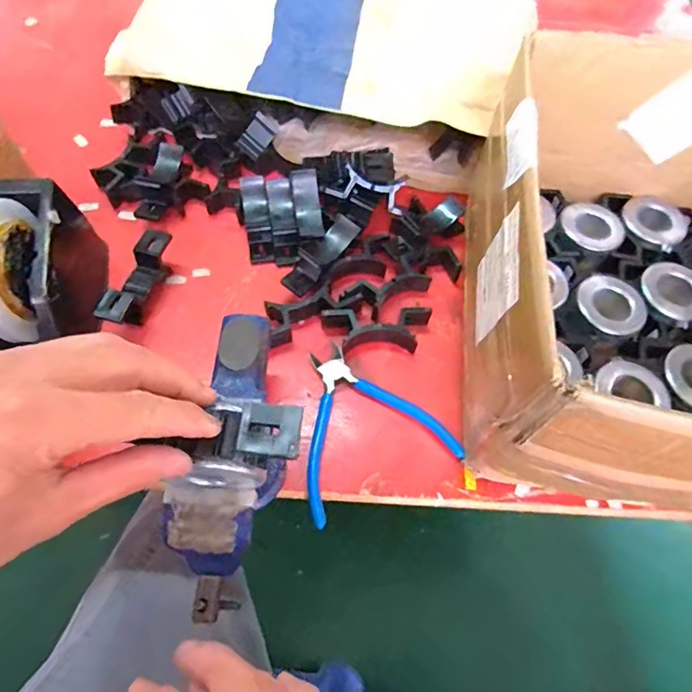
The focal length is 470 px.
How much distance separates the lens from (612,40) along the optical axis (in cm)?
36.7

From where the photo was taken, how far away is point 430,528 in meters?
1.247

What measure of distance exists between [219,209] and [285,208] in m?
0.079

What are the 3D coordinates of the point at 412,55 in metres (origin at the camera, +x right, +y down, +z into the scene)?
(0.069, -0.299, 0.483)

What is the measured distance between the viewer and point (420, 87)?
1.577ft

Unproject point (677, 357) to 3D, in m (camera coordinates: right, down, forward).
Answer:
(0.276, 0.010, 0.390)

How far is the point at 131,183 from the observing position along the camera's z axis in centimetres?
48.8

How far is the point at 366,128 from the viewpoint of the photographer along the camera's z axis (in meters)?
0.580

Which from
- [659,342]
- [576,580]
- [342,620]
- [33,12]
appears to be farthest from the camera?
[342,620]

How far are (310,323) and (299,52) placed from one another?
280mm

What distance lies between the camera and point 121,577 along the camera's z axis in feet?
1.515

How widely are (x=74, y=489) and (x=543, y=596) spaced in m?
1.190

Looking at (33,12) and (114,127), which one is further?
(33,12)

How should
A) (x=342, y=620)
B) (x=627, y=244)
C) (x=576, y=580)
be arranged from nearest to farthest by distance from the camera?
(x=627, y=244) < (x=576, y=580) < (x=342, y=620)

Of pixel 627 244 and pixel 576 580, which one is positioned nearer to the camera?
pixel 627 244

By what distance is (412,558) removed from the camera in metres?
1.242

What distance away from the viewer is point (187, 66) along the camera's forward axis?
51.5cm

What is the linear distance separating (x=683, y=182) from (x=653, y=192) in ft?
0.084

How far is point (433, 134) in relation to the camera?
58.3 cm

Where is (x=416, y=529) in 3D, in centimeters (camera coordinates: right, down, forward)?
(18.7, 49.0, 125.3)

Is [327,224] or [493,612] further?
[493,612]

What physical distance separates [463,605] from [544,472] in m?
1.030

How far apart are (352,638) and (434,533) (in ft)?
1.123
